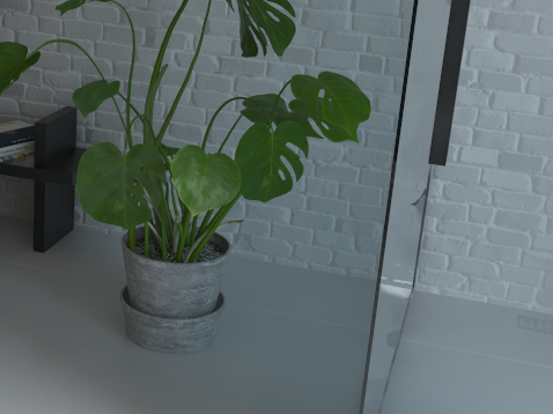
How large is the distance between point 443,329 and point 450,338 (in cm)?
2

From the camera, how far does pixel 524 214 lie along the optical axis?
1825 mm

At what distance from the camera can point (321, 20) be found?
321 centimetres

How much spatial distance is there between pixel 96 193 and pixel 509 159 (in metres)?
1.04

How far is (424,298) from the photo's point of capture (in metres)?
1.91

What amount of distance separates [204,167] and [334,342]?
0.97 m

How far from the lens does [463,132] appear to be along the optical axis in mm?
1803

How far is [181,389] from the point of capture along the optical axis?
2631mm

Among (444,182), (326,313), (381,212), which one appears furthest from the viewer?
(381,212)

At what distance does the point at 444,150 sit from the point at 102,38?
187 cm

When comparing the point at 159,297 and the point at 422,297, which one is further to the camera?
the point at 159,297

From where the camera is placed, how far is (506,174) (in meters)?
1.81

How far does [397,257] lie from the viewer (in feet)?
6.23

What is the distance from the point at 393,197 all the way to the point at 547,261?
29 centimetres

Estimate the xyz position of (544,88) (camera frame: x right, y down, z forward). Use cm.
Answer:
(45, -20, 175)

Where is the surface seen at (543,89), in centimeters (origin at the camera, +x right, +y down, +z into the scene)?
(44, -20, 175)

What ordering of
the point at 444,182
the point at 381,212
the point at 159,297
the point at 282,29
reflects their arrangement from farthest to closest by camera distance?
the point at 381,212 → the point at 159,297 → the point at 282,29 → the point at 444,182

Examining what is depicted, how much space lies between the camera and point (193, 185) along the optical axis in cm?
217

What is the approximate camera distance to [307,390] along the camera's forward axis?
8.84 feet

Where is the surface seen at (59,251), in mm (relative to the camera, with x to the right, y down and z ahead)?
(-733, 151, 3411)

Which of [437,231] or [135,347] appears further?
[135,347]

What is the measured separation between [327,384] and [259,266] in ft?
2.60

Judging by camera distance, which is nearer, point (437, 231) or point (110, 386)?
point (437, 231)
